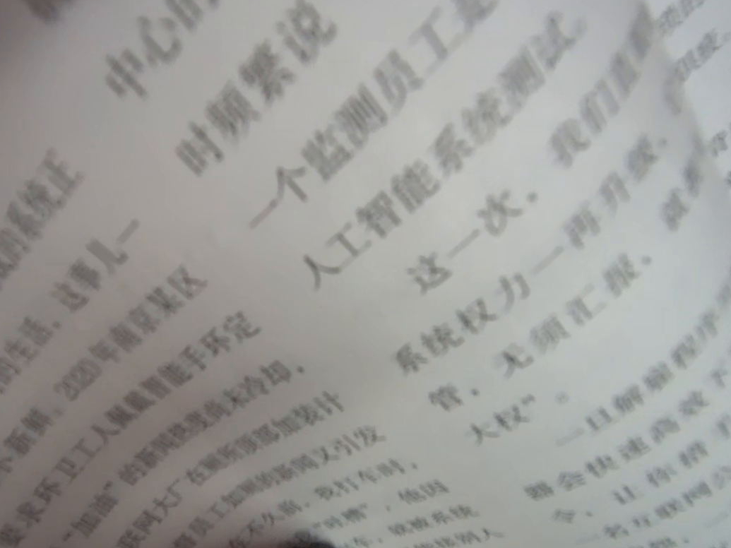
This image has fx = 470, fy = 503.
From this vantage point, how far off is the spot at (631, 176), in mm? 67 mm
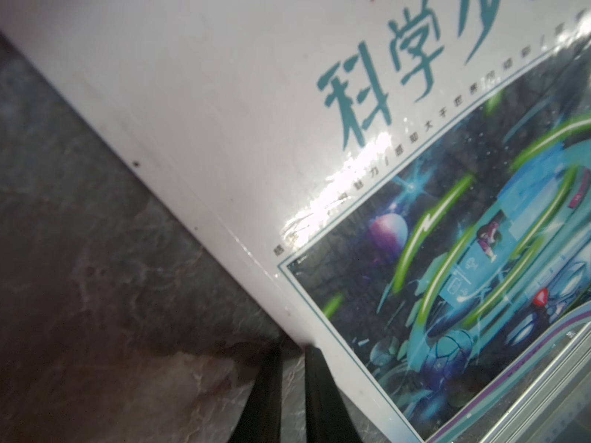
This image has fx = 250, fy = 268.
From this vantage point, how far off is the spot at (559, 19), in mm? 83 mm
